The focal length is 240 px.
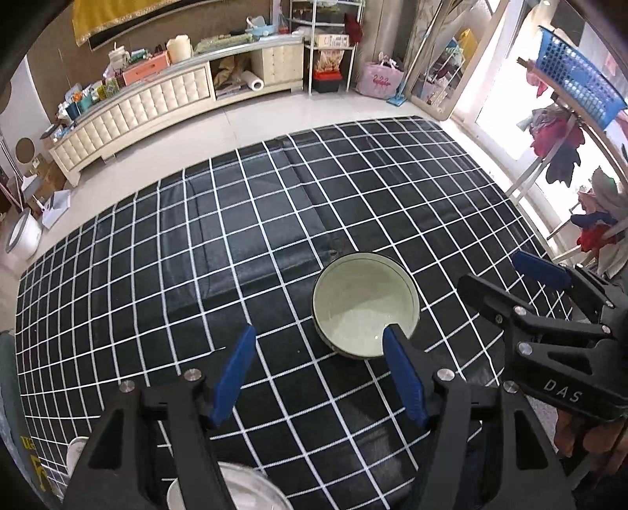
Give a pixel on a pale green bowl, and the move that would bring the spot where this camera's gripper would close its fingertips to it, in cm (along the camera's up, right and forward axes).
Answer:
(365, 306), offset (-1.1, 5.1, 11.5)

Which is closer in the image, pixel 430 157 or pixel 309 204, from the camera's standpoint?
pixel 309 204

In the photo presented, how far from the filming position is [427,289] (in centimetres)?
28.2

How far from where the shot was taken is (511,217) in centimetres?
35.7

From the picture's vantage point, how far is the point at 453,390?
6.2 cm

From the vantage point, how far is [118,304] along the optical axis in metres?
0.244

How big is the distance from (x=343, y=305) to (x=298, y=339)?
0.061 m

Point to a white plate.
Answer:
(251,494)

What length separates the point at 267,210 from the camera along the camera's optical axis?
32.2 centimetres

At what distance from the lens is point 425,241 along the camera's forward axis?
0.315 meters

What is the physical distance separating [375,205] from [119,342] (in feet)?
1.340

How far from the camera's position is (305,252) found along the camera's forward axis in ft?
0.972

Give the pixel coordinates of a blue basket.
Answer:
(577, 86)

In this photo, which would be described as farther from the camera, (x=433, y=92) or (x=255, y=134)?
(x=433, y=92)

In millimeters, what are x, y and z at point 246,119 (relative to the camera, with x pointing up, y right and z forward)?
(811, -395, 1142)

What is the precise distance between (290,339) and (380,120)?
48.2cm

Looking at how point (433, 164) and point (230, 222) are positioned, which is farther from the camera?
point (433, 164)

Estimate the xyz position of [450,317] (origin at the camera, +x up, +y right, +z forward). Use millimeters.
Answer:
(-69, 170, 267)

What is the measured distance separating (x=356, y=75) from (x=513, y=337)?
1816 millimetres

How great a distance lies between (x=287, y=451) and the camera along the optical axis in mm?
191

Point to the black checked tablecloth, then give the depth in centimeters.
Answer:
[236,235], 30.2 centimeters
